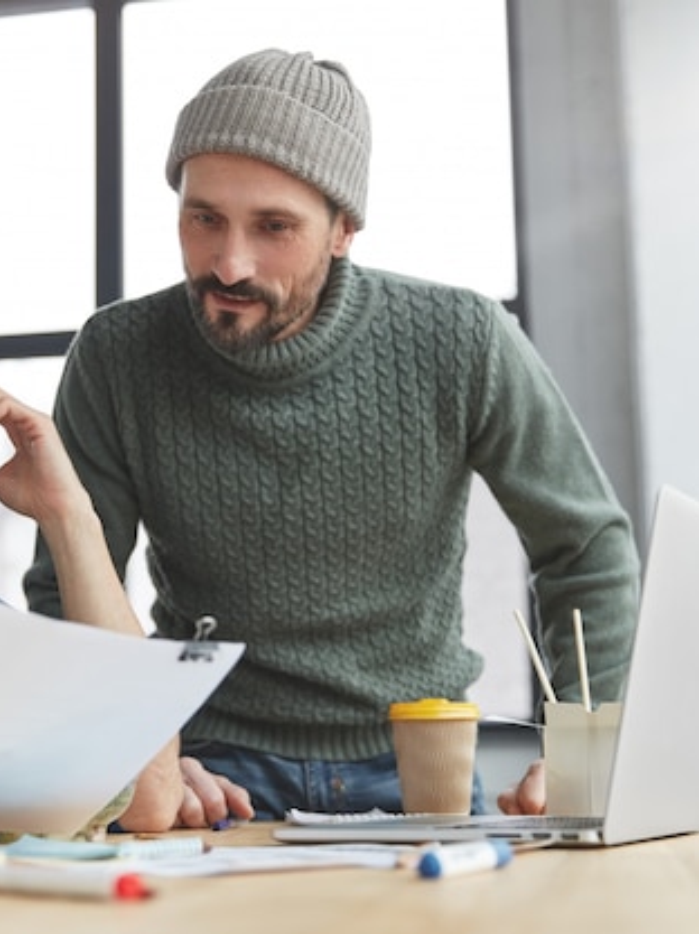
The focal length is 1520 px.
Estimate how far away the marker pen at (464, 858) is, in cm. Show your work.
Edges: (416, 866), (512, 851)
Real size across the view ≈ 6.3 cm
Size in the image = sqrt((512 - 416)^2 + (866 - 851)^2) = 97 px
Distance from the camera = focal length * real size / size in the image = 1520 * 6.3 / 97 = 98.7 cm
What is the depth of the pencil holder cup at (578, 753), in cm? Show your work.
Edges: (579, 703), (579, 817)
Real size across the view ≈ 10.5 cm
Size in the image = 817 - 703 = 114 px
Distance from the camera = focal length * real size / size in the image = 1520 * 10.5 / 114 = 140.0 cm
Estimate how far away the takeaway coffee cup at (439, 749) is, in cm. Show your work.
Edges: (435, 697), (435, 815)
Real size across the view ≈ 11.7 cm
Size in the image = 815 - 697 = 118 px
Distance from the camera = focal length * real size / size in the image = 1520 * 11.7 / 118 = 150.7 cm
